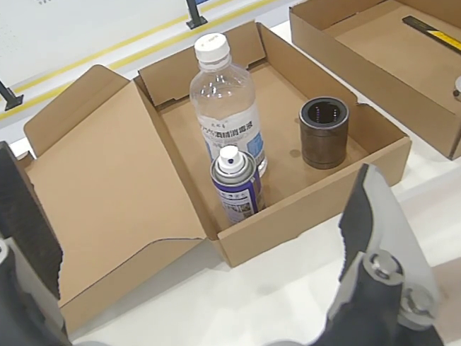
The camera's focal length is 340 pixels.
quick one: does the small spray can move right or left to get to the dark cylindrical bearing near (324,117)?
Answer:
right
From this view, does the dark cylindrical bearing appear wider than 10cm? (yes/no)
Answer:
no
